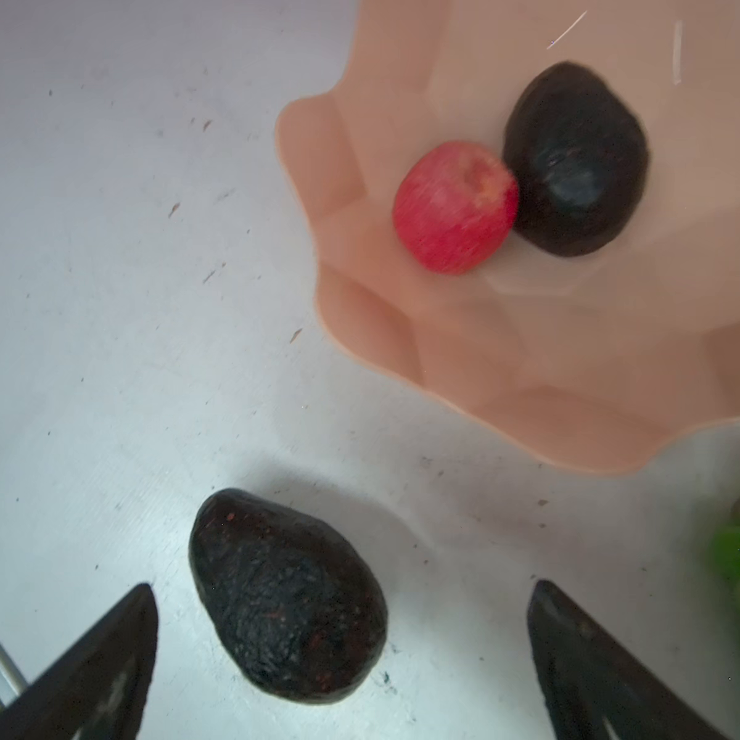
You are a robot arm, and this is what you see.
If you extend the line from the dark avocado at (576, 145) through the small red apple at (456, 198) beyond the small red apple at (456, 198), does it keep heading left or right horizontally?
Answer: left
Hauling the dark avocado at (576, 145) over to the small red apple at (456, 198), which side of the dark avocado at (576, 145) is the leading side, right or left?
Answer: left
